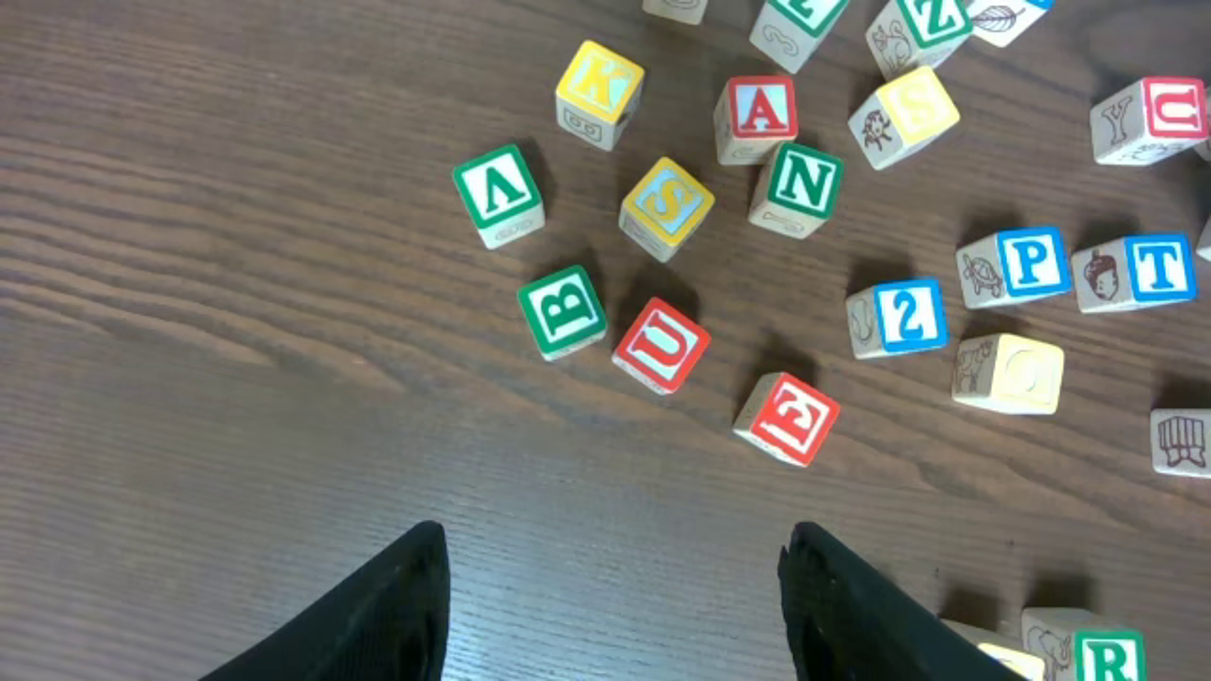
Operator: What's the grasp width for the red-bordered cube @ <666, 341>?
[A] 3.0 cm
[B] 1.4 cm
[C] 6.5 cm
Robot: A
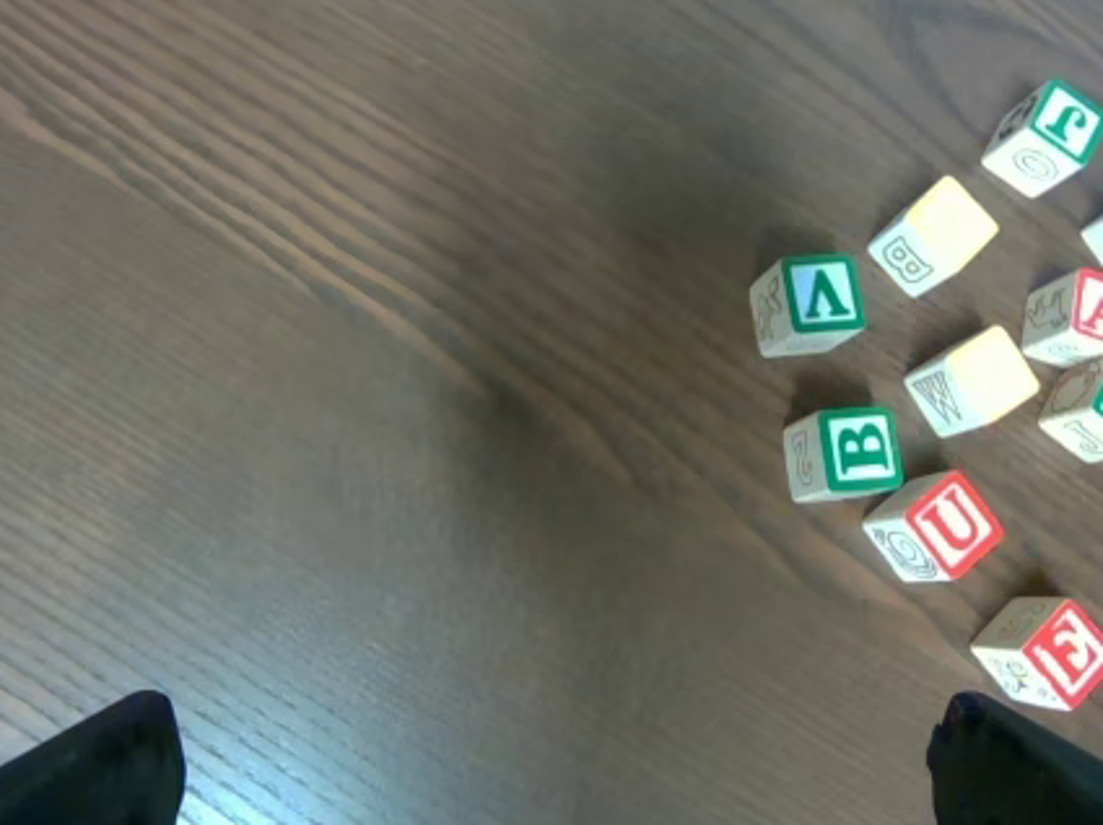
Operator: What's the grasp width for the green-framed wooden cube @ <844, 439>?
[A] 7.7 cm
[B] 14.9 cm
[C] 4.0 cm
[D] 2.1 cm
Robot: C
